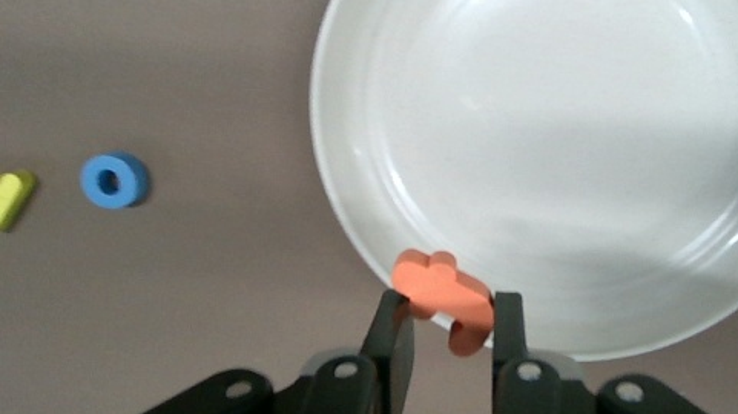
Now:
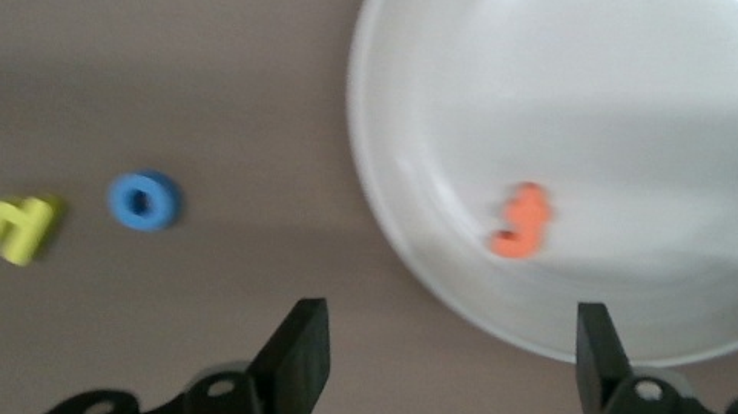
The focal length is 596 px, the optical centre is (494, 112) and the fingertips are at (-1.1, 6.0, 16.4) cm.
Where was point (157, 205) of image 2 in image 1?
[125, 185]
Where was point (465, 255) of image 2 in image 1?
[411, 242]
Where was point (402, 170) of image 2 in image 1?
[358, 162]
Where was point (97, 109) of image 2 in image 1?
[73, 92]
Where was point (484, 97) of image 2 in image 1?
[437, 98]
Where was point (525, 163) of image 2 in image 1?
[473, 161]
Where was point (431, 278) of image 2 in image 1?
[376, 260]
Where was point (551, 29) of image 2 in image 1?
[504, 38]
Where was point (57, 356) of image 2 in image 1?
[21, 325]
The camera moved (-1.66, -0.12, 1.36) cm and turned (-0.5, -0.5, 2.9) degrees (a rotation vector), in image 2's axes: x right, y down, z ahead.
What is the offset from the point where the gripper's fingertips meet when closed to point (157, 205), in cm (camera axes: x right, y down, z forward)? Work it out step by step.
Same point in image 1: (125, 185)
Lens distortion: small
Corrected for the turn = (125, 185) rotated by (0.5, 0.5, -2.9) degrees = (137, 198)
Shift in x = 137 − 157 = -20 px
Pixels from centre = 137 − 494 = -357 px
Depth = (focal length × move right − pixels from centre × move ahead) ÷ shift = (596 × (-1.66) − (-357) × 1.36) ÷ (-20) = (-989.36 − (-485.52)) ÷ (-20) = -503.84 ÷ (-20) = 25.2 cm
Right of the camera ≈ -14.5 cm
Down from the camera ≈ 4.0 cm
Offset = (right, down, depth) − fingertips = (-14.5, 4.0, 25.2) − (-1.1, 6.0, 16.4) = (-13.4, -2.0, 8.8) cm
Would the fingertips close on that exact spot? no
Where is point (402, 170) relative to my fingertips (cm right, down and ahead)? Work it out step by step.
Same point in image 1: (358, 162)
Lens distortion: small
Corrected for the turn = (358, 162) rotated by (0.5, 0.5, -2.9) degrees = (366, 163)
Shift in x = 366 − 402 = -36 px
Pixels from centre = 366 − 494 = -128 px
Depth = (focal length × move right − pixels from centre × move ahead) ÷ shift = (596 × (-1.66) − (-128) × 1.36) ÷ (-36) = (-989.36 − (-174.08)) ÷ (-36) = -815.28 ÷ (-36) = 22.6 cm
Right of the camera = (x − centre x) × depth ÷ focal length = (402 − 494) × 22.6 ÷ 596 = -3.5 cm
Down from the camera = (y − centre y) × depth ÷ focal length = (170 − 112) × 22.6 ÷ 596 = 2.2 cm
Offset = (right, down, depth) − fingertips = (-3.5, 2.2, 22.6) − (-1.1, 6.0, 16.4) = (-2.4, -3.8, 6.2) cm
Would the fingertips close on that exact spot? no
